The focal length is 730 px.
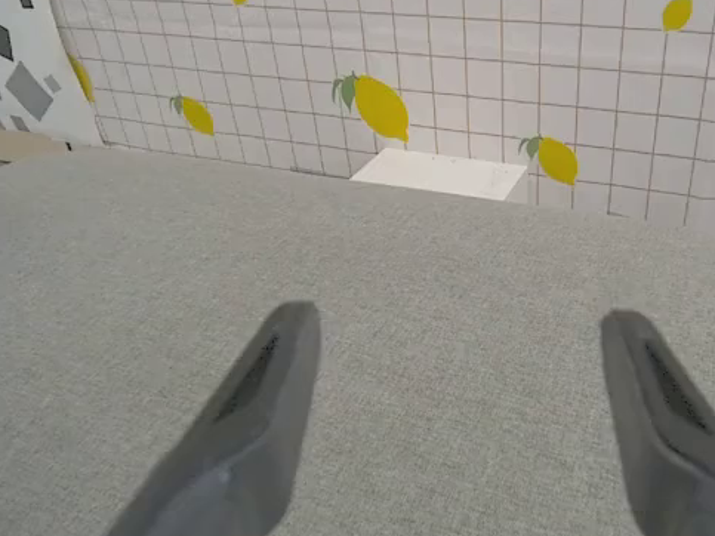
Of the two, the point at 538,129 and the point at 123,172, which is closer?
the point at 123,172

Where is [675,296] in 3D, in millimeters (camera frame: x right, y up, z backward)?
(153, -14, -338)

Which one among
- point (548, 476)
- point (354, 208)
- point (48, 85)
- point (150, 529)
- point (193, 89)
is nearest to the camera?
point (150, 529)

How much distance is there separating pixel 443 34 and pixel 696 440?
2.926ft

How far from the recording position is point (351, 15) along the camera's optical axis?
0.960 meters

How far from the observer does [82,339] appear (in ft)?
1.194

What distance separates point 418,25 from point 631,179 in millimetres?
332

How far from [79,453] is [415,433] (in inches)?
5.22

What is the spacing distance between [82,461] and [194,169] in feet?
0.965

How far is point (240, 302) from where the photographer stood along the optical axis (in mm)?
372

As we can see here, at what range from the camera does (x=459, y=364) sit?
31.2 centimetres

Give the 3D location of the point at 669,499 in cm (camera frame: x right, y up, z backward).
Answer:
(3.5, -2.6, -7.9)

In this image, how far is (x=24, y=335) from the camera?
374 millimetres

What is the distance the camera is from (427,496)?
0.257 metres

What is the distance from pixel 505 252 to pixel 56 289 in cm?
24.0

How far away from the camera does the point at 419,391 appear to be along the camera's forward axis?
300 mm

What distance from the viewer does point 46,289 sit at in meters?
0.408

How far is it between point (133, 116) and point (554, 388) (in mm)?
1110

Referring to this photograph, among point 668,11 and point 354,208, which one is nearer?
point 354,208

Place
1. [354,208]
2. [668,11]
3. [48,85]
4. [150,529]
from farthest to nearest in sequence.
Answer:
[48,85], [668,11], [354,208], [150,529]

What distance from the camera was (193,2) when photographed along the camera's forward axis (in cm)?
107.2

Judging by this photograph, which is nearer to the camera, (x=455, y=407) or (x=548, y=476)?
(x=548, y=476)

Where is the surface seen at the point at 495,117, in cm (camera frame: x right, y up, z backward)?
(18.1, 19.5, -93.8)
